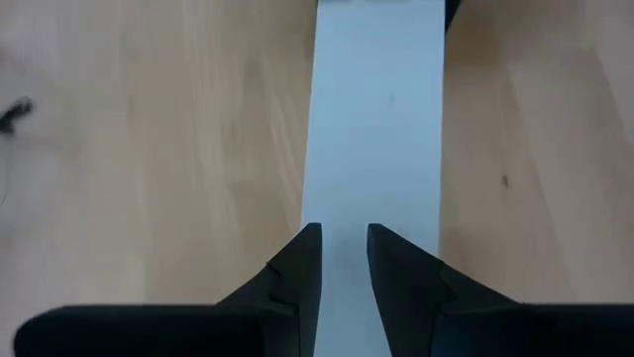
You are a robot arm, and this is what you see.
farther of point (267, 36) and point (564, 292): Point (267, 36)
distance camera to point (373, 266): 4 inches
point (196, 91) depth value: 7 inches
